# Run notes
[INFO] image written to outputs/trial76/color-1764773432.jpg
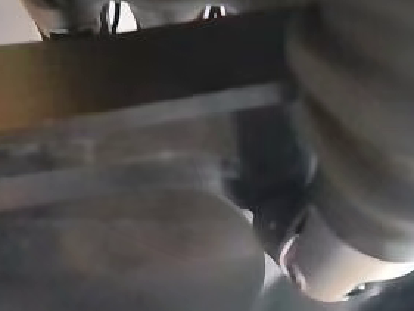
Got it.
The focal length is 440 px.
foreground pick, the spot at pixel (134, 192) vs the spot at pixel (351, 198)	the spot at pixel (351, 198)
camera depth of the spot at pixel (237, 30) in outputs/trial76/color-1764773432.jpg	7.4 centimetres
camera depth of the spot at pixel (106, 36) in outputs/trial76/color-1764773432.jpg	7.7 centimetres
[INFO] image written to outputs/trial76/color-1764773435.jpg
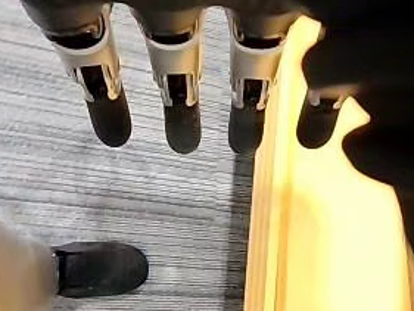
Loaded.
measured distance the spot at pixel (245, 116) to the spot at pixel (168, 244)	41.1 centimetres
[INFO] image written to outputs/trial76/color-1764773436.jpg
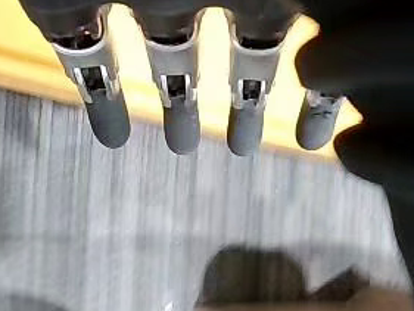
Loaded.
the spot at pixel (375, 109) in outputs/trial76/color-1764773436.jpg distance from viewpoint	6.6 centimetres
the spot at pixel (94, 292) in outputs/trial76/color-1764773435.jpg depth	50.0 centimetres
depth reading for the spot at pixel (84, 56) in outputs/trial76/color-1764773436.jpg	13.4 centimetres
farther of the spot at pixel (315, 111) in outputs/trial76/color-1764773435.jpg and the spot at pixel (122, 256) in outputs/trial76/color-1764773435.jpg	the spot at pixel (122, 256) in outputs/trial76/color-1764773435.jpg
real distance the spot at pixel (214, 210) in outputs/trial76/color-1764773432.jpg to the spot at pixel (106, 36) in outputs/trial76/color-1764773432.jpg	4.1 centimetres
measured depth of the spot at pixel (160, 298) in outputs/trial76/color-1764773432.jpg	10.9 centimetres
